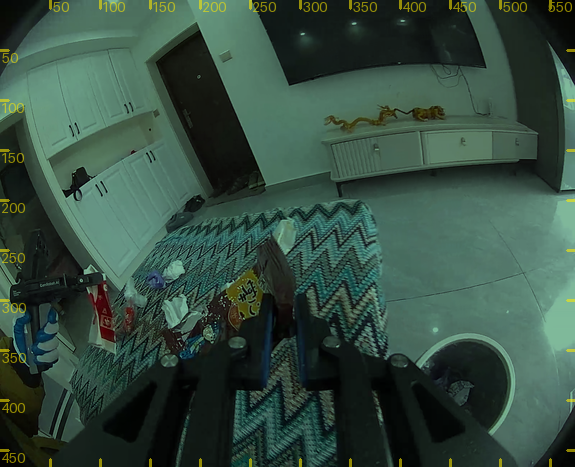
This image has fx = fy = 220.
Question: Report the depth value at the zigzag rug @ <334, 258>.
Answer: 0.320 m

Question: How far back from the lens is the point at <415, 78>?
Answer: 1.005 m

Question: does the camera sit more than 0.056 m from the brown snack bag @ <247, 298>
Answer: yes

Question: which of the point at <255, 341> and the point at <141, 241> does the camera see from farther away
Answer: the point at <141, 241>

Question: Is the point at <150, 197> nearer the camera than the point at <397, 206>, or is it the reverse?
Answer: the point at <397, 206>

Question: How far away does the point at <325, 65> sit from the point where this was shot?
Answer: 1.083 m

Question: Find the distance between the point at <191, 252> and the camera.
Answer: 0.497 m

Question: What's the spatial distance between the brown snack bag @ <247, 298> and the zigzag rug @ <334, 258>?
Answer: 0.208 m

